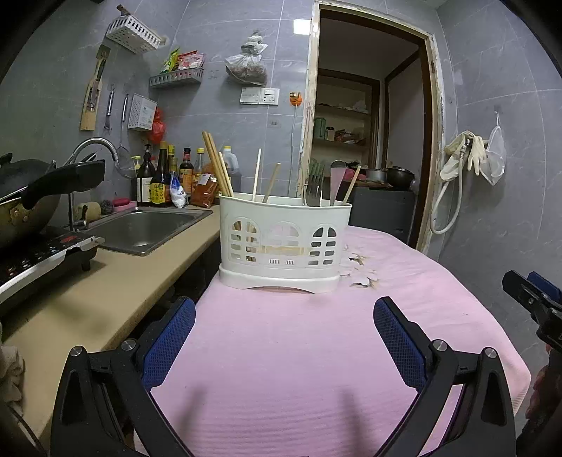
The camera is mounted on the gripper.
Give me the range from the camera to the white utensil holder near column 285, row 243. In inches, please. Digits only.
11.1

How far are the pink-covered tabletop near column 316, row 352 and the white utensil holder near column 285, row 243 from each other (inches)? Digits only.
5.7

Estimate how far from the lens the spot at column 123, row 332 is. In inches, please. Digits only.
6.9

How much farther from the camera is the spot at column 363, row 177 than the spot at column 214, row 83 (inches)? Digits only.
38.6

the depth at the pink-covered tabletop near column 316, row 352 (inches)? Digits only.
7.5

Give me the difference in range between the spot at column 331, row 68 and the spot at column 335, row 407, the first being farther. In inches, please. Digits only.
62.9

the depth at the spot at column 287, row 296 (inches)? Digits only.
11.4

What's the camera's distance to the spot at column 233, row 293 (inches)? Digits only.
11.4

